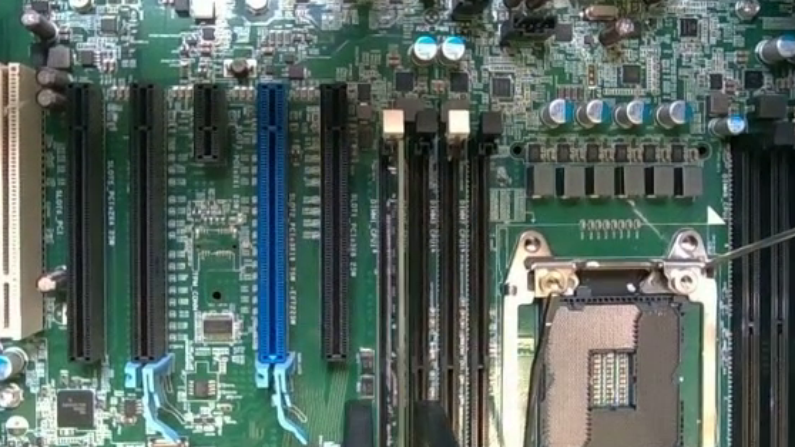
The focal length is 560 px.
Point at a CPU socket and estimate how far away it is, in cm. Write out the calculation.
Pixel: (607, 373)
Edges: (543, 382), (677, 382)
Span in the image = 677 − 543 = 134 px
Physical span ≈ 4.8 cm
Depth = focal length × physical span / span in the image = 560 × 4.8 / 134 = 20.1 cm
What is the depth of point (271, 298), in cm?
18.2
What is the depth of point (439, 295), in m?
0.191
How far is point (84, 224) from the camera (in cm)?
18.2
